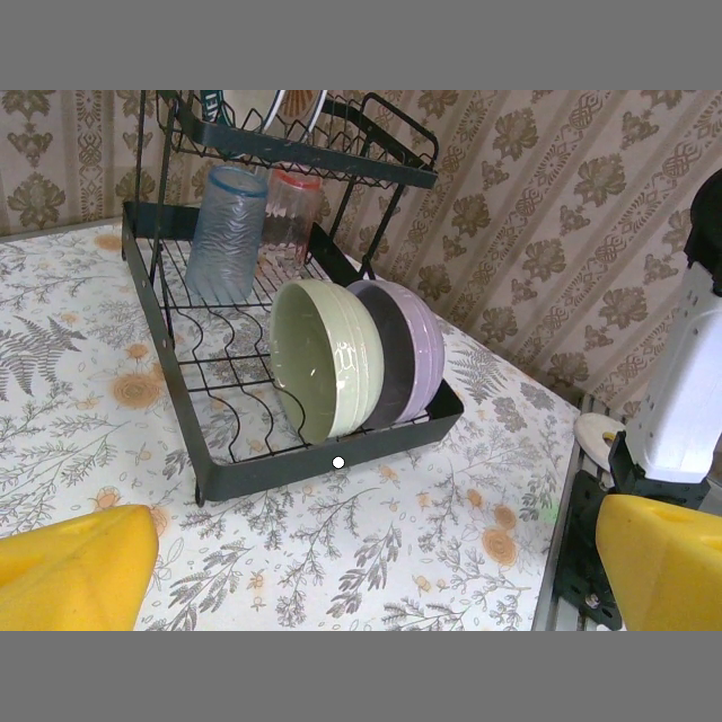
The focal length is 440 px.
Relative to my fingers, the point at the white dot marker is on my left.
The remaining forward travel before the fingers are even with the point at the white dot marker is 26 centimetres.
